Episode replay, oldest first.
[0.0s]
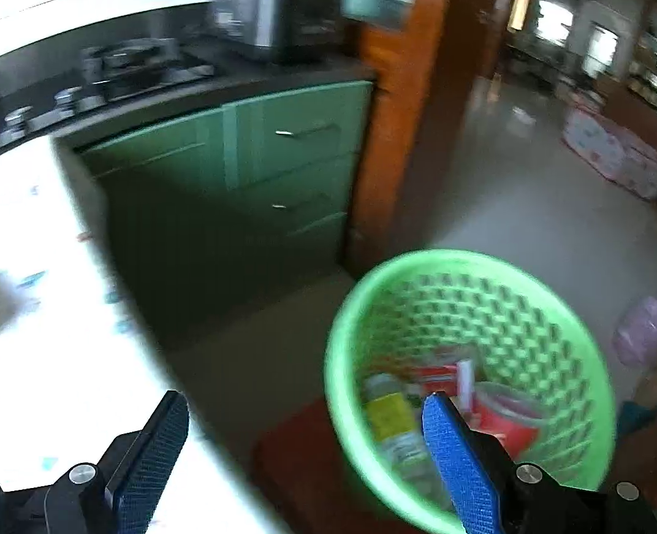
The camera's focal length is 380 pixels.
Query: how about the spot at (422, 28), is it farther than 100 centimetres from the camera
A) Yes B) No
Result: B
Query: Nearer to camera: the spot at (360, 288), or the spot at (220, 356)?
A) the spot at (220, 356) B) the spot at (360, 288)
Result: B
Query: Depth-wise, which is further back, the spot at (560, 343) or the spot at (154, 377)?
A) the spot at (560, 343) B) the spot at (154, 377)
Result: A
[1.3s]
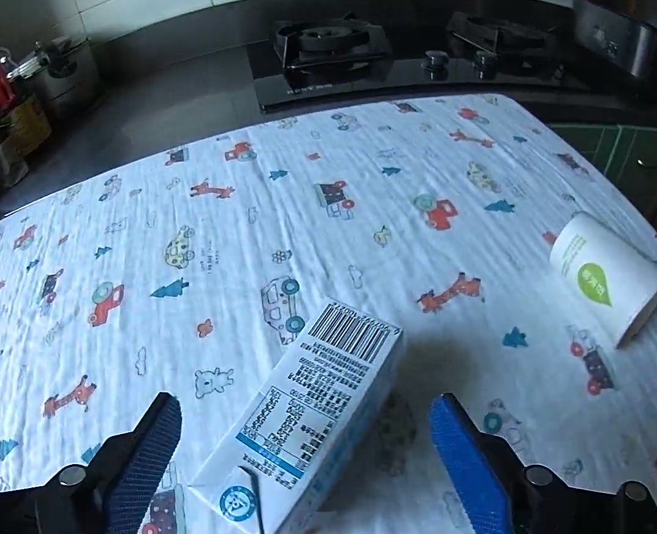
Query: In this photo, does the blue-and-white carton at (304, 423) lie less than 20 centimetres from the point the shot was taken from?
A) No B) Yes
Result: B
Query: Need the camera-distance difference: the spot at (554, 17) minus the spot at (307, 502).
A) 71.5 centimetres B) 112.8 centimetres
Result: A
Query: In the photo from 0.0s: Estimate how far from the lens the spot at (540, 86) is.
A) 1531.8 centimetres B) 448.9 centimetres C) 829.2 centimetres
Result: B
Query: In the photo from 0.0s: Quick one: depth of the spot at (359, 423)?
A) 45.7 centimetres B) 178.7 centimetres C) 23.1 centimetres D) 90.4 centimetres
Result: C
